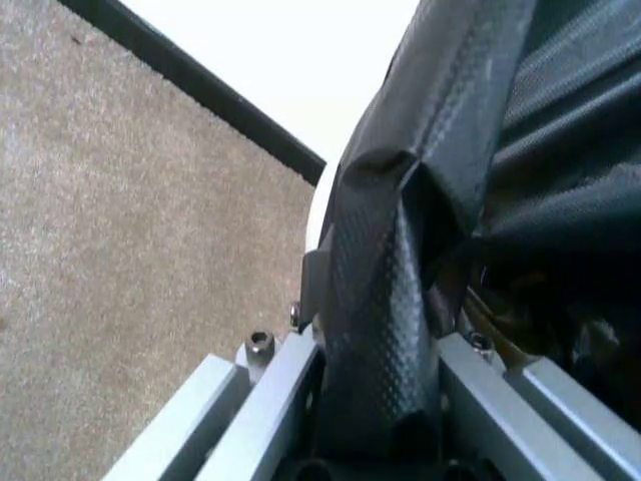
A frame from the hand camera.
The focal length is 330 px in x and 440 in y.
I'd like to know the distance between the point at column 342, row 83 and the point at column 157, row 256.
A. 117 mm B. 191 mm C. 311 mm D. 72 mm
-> C. 311 mm
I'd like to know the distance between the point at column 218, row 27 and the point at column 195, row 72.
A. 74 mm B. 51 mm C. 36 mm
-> A. 74 mm
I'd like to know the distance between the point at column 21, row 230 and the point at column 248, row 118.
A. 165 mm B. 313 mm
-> B. 313 mm
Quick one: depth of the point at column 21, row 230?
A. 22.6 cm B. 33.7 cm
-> B. 33.7 cm
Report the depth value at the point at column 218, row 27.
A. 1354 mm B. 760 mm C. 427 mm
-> C. 427 mm
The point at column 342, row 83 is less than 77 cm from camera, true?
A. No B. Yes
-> B. Yes
